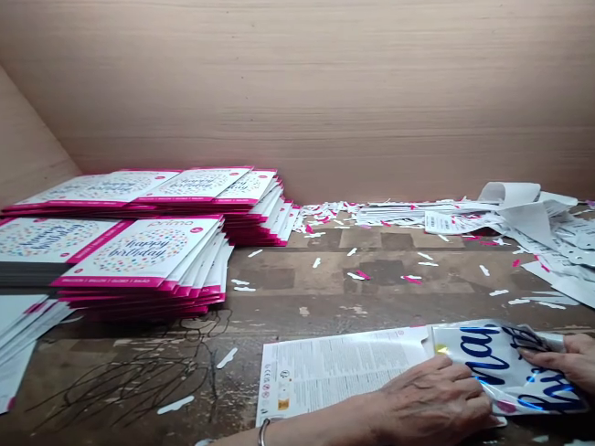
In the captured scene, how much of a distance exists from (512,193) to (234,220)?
542mm

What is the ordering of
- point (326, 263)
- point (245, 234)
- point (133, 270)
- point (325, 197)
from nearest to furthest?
point (133, 270) → point (326, 263) → point (245, 234) → point (325, 197)

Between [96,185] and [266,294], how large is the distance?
409 millimetres

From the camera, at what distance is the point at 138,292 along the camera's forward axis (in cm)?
36.6

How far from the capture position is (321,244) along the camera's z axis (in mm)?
538

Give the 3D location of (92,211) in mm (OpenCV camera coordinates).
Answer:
(-318, -19, 524)

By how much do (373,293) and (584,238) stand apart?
17.63 inches

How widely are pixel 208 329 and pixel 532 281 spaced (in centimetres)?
48.1

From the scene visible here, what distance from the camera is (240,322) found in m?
0.377

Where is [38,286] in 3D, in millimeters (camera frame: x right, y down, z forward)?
(-307, 105, 394)

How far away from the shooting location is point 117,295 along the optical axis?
37.5cm

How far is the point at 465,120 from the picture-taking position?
52.7 cm

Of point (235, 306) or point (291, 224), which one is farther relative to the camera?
point (291, 224)

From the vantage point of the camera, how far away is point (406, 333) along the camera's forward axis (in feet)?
1.023

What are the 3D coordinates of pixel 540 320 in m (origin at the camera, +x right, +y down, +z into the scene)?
(0.317, 0.168, 0.312)

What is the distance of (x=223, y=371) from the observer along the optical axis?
0.308m

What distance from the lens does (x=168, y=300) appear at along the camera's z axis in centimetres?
36.7

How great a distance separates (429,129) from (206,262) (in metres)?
0.509

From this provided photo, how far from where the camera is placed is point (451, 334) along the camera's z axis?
0.961 ft

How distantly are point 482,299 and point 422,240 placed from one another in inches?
7.47

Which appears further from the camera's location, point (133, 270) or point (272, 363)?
point (133, 270)

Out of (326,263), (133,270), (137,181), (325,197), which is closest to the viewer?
(133,270)

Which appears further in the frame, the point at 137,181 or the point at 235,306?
the point at 137,181
